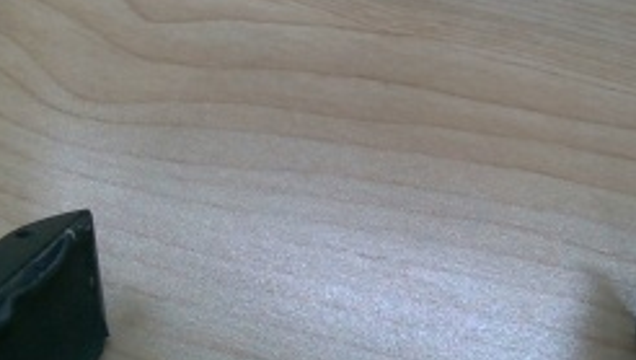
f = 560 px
[request] How far off is the spot at pixel x=469, y=6 from whoever took this picture, in cm? Answer in a sentence.
[reply] The z-distance from the camera to the spot at pixel x=469, y=6 is 13.6 cm.
[request] How far off is the spot at pixel x=541, y=29 from whoever took this picture, in cm? Answer in a sentence.
[reply] The z-distance from the camera to the spot at pixel x=541, y=29 is 13.2 cm.
[request] How far off is the spot at pixel x=461, y=97 from whoever took this picture, in cm? Answer in a sentence.
[reply] The z-distance from the camera to the spot at pixel x=461, y=97 is 12.3 cm.
[request] How far off is the spot at pixel x=557, y=252 from whoever took this picture, in cm? Answer in a sentence.
[reply] The z-distance from the camera to the spot at pixel x=557, y=252 is 10.6 cm.
[request] How far off is the spot at pixel x=109, y=34 from whoever took this picture, in cm? Answer in a sentence.
[reply] The z-distance from the camera to the spot at pixel x=109, y=34 is 13.3 cm.
[request] How far off is the spot at pixel x=456, y=325 from whoever took this picture, in cm? Answer in a sentence.
[reply] The z-distance from the camera to the spot at pixel x=456, y=325 is 10.0 cm.
[request] Where along the depth axis is the spot at pixel x=386, y=37, counting from the camera, in cm? Answer in a sentence.
[reply] The spot at pixel x=386, y=37 lies at roughly 13.1 cm from the camera.
